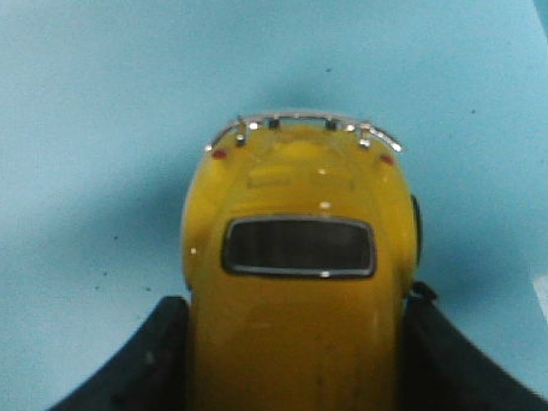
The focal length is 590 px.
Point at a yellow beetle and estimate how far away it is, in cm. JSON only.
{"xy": [302, 226], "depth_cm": 10.1}
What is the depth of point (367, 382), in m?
0.082
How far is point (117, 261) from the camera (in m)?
0.180
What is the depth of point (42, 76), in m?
0.181
